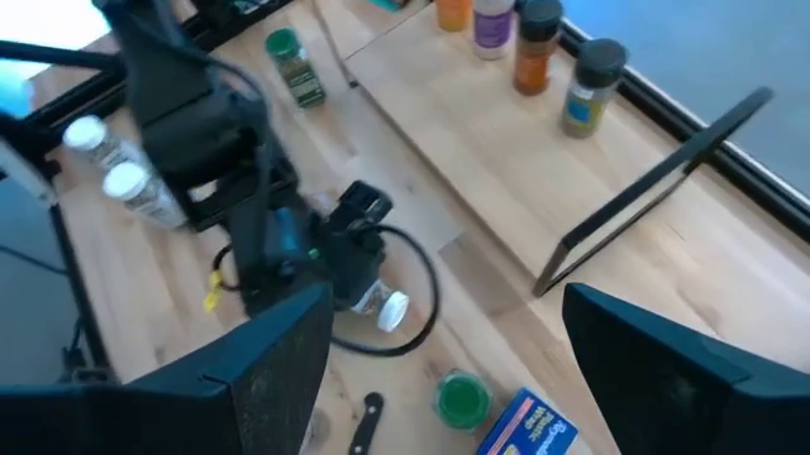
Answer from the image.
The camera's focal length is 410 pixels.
If you covered the half of the photo that doesn't show the orange-filled jar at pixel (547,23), which half would stay visible, left or right?
Right
When the wrist drifts right in the image from above the white cap at pixel (395,307), is it going away from or toward the orange-filled jar?
Toward
